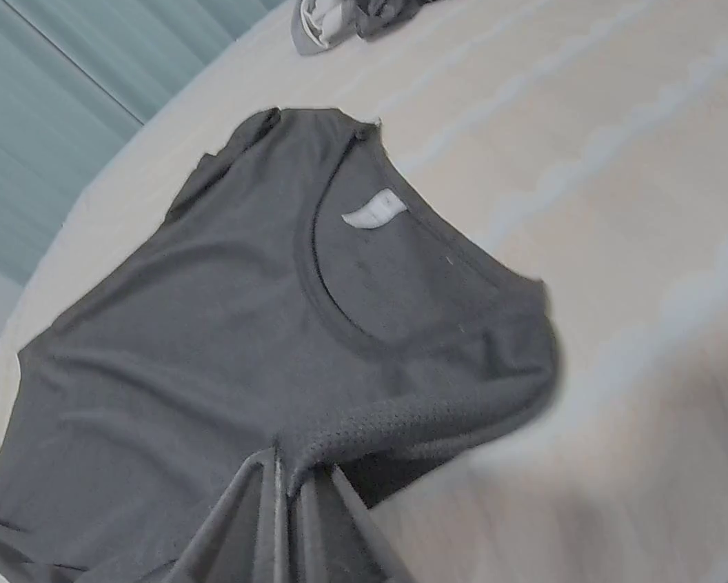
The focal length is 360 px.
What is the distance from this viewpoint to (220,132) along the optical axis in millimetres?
450

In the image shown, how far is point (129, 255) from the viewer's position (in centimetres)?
39.1

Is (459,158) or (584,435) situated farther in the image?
(459,158)

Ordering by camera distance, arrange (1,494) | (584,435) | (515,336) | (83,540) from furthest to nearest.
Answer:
(1,494), (83,540), (515,336), (584,435)

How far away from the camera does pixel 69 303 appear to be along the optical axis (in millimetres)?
453

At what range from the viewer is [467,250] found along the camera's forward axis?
163 mm

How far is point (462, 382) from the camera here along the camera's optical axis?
0.13 meters

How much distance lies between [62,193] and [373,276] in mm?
2156

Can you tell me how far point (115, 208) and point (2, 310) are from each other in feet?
7.26

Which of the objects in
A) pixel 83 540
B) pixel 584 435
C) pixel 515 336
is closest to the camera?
pixel 584 435

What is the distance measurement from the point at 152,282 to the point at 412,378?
27.1 centimetres

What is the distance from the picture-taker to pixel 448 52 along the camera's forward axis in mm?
260

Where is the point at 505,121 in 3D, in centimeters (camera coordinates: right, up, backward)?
(8.5, 9.5, -19.2)

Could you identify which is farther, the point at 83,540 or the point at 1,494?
the point at 1,494

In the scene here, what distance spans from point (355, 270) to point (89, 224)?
833 millimetres

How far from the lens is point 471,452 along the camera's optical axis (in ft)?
0.38

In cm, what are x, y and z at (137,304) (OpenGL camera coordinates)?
(-21.2, -1.5, -29.4)

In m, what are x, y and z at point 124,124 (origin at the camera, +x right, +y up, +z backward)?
(-1.106, 0.797, -1.327)

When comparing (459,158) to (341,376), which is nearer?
(341,376)

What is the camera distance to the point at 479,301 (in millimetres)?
148

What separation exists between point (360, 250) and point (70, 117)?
1878 millimetres

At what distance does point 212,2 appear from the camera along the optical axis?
1.09m

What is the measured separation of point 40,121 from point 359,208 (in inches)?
77.11
